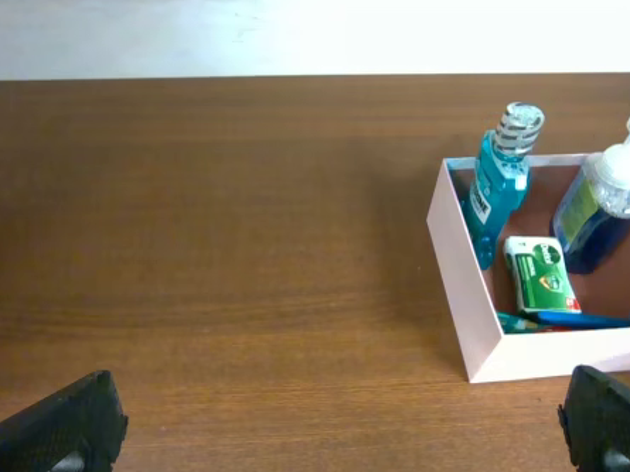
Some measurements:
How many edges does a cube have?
Twelve
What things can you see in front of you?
Wooden surface, open box, bottles, a green and white item, black gripper fingers
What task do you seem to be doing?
You seem to be packing items into a box or taking them out of it.
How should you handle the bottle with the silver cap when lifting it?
Grip its body gently and keep it upright
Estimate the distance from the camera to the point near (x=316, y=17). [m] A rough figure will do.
0.62
